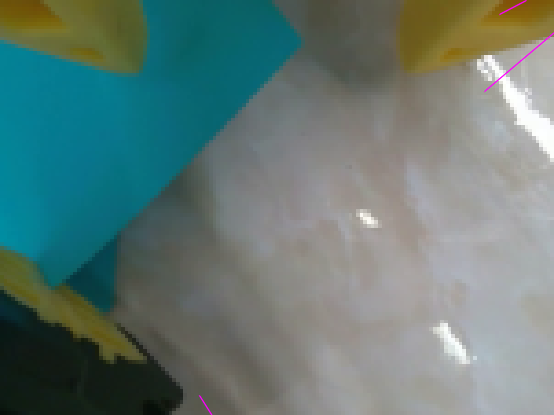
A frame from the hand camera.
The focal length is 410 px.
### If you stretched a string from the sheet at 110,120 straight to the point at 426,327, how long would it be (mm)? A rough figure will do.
108 millimeters

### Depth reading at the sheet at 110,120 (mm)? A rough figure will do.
Maybe 118 millimeters.

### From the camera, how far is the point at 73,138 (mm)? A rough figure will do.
About 119 millimeters from the camera.

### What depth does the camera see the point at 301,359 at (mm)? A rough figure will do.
Approximately 118 millimeters.

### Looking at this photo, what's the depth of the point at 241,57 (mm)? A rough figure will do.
Around 111 millimeters.

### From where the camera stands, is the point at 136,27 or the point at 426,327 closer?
It looks like the point at 136,27 is nearer.

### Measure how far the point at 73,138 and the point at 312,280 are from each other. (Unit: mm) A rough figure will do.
My estimate is 82 millimeters.

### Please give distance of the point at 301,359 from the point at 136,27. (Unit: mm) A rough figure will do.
Just about 97 millimeters.

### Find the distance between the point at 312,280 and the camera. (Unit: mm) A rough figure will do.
Around 116 millimeters.

